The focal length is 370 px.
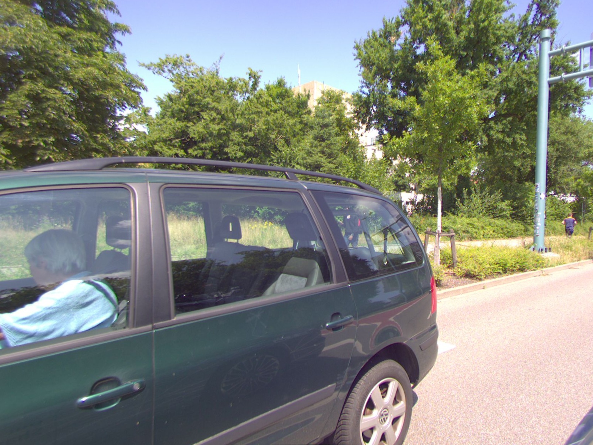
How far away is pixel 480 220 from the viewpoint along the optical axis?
872 inches

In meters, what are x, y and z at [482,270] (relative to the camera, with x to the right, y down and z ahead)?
(4.42, 1.10, 8.56)

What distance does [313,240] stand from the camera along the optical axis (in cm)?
377

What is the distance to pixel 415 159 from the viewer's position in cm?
872

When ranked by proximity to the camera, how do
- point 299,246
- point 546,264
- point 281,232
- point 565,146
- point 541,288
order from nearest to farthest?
point 281,232, point 299,246, point 541,288, point 546,264, point 565,146

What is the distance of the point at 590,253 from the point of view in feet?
43.6

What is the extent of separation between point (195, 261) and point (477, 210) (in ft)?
78.1

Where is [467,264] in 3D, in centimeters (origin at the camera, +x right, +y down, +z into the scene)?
(405, 96, 852)

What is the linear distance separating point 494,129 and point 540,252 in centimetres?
1410

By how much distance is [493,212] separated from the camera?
2315cm

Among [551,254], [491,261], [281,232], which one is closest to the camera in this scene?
[281,232]

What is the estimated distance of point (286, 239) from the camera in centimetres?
227

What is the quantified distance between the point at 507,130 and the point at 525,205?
231 inches

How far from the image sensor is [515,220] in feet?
81.2

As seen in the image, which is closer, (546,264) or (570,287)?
(570,287)

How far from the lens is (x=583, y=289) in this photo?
776 cm

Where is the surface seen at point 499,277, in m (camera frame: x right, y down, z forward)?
(4.93, 1.28, 8.73)

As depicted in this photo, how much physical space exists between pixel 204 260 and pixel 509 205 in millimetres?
24831

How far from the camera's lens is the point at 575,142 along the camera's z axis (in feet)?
98.7

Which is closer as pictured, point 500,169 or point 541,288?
point 541,288

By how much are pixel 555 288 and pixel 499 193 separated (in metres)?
17.5

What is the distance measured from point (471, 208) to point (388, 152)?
15.8m

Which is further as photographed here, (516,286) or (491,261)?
(491,261)
